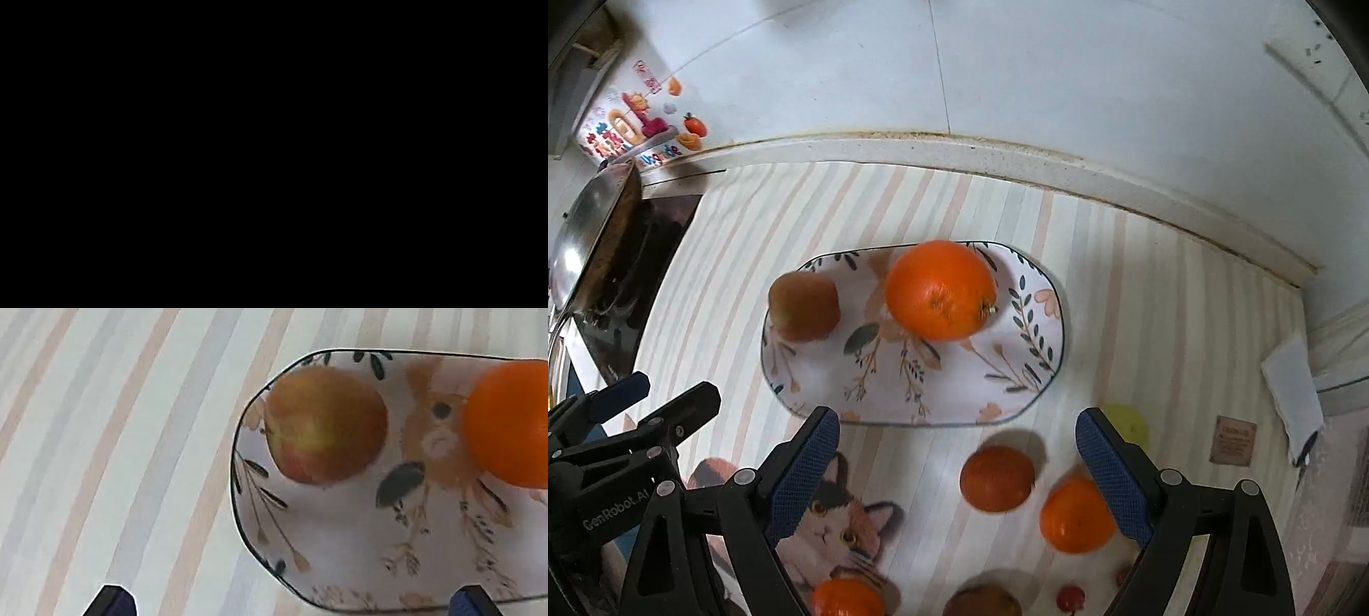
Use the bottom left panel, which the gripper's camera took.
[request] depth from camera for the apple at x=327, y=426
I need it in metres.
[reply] 0.228 metres
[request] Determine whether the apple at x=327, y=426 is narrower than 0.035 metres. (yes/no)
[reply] no
